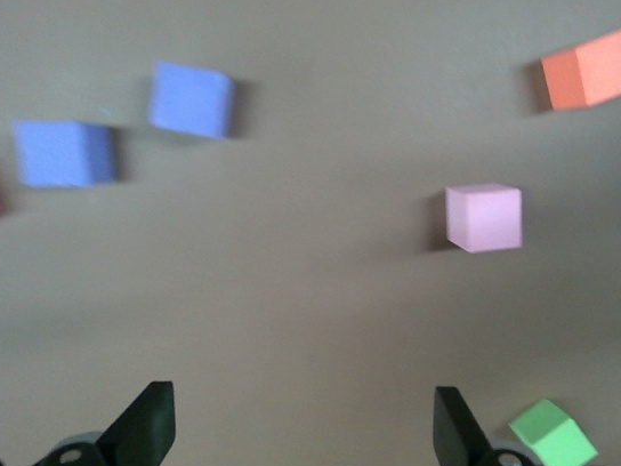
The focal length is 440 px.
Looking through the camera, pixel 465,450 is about 11.2 cm away.
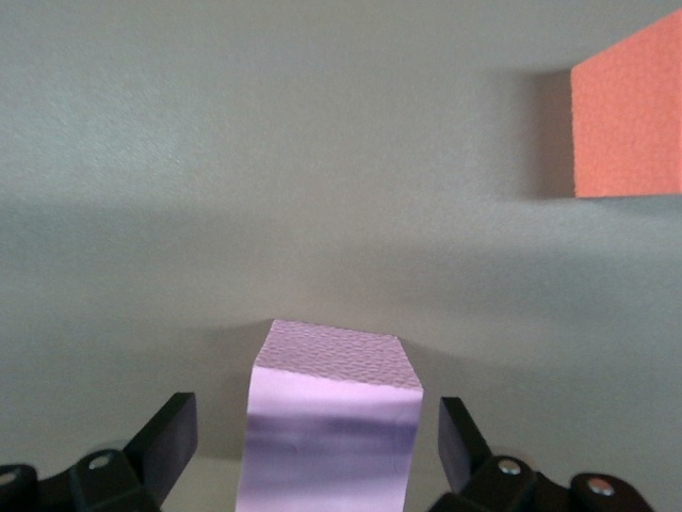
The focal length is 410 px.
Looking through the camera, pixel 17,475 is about 9.7 cm away.
